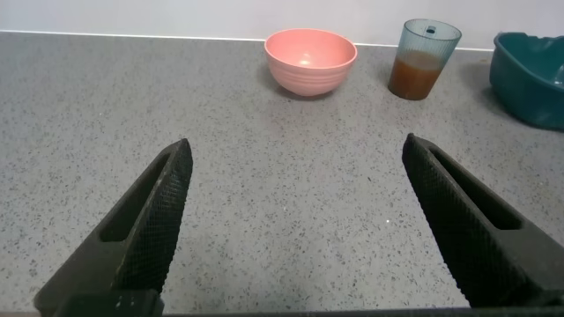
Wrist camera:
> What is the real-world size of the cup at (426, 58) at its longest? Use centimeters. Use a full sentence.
In the real world, the longest dimension of the cup at (426, 58) is about 13.0 centimeters.
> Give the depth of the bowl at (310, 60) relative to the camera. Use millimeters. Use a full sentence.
From the lens, the bowl at (310, 60) is about 520 millimeters away.
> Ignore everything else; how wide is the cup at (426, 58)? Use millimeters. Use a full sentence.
The width across the cup at (426, 58) works out to 74 millimeters.
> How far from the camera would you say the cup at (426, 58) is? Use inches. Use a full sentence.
From the lens, the cup at (426, 58) is about 16.9 inches away.
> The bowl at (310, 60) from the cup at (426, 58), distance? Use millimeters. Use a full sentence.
The distance of the bowl at (310, 60) from the cup at (426, 58) is about 190 millimeters.
